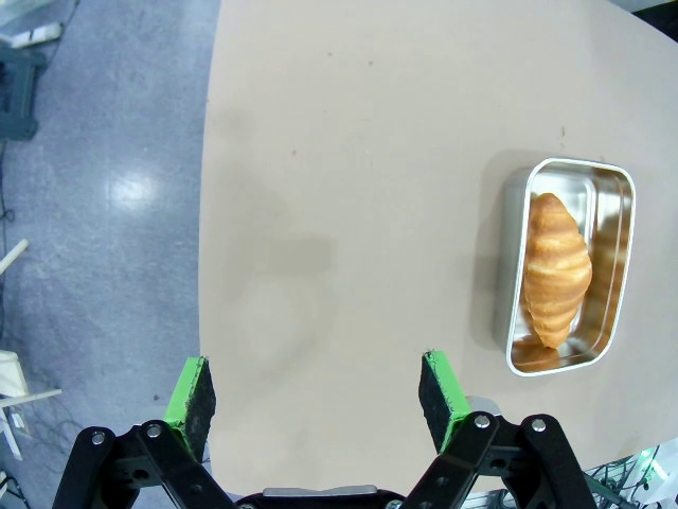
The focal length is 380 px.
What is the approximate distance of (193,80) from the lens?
1028 mm

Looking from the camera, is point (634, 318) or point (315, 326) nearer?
point (315, 326)

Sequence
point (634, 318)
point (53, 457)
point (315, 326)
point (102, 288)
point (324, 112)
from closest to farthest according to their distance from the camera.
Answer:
point (324, 112) < point (315, 326) < point (634, 318) < point (102, 288) < point (53, 457)

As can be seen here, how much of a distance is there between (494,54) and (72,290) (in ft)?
4.718

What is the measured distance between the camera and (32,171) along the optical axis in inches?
41.18

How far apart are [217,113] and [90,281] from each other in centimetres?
118.4

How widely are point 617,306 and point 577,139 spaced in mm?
165

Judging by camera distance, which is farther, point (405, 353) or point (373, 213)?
point (405, 353)

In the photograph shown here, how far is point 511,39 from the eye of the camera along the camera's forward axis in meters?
0.281

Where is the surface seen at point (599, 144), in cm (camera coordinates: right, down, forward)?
(25.7, -11.4, 30.7)

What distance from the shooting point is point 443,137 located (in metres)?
0.300

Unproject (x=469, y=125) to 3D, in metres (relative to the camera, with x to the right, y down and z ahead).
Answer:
(0.110, -0.113, 0.299)

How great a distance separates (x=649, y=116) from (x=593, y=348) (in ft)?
0.861

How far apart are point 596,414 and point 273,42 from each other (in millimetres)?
551

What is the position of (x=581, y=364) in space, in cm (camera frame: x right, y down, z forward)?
(22.6, 9.7, 30.1)

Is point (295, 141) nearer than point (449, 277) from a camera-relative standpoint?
Yes

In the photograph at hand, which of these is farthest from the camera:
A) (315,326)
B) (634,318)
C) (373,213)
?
(634,318)

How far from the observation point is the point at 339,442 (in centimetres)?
36.7

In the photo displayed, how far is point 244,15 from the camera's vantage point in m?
0.265

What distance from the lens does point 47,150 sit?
1035 mm

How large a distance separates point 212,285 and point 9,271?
1451 mm

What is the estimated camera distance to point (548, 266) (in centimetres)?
29.2

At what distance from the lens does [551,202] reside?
11.48 inches
